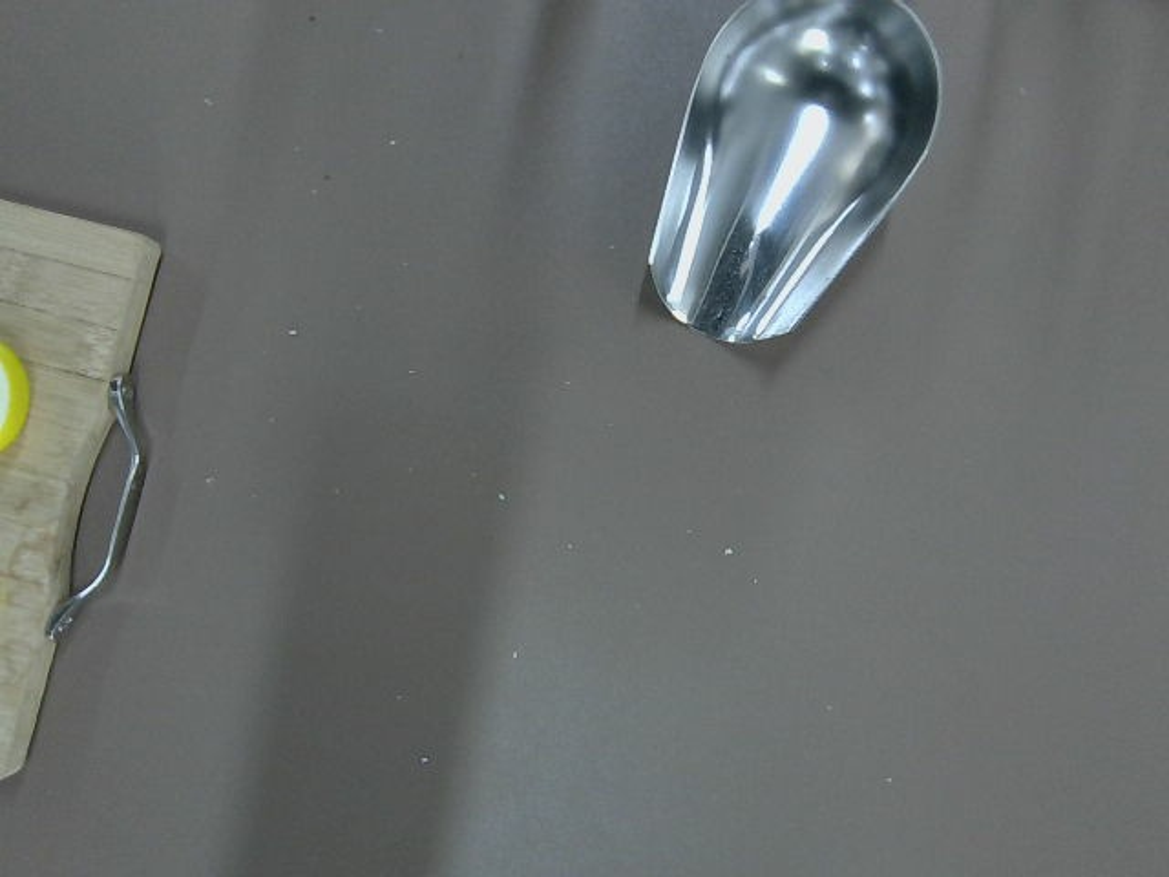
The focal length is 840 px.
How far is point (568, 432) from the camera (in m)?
0.38
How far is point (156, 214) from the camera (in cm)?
37.9
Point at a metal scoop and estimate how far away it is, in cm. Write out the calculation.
Position in the image: (810, 123)
Edges: (681, 132), (898, 196)
Apparent size = sqrt((898 - 681)**2 + (196 - 132)**2) = 226 px
Physical size ~ 9.3 cm
Depth = focal length * physical size / apparent size = 840 * 9.3 / 226 = 34.6 cm
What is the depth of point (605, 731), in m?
0.37
